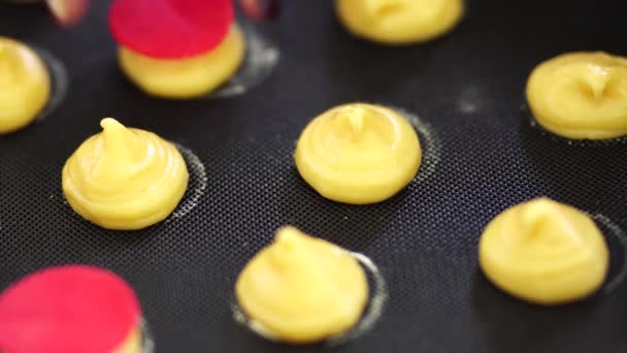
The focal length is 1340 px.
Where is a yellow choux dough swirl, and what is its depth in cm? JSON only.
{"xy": [302, 289], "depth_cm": 40.5}
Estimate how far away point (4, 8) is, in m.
0.535
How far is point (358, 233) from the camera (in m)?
0.441
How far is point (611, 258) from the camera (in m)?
0.424
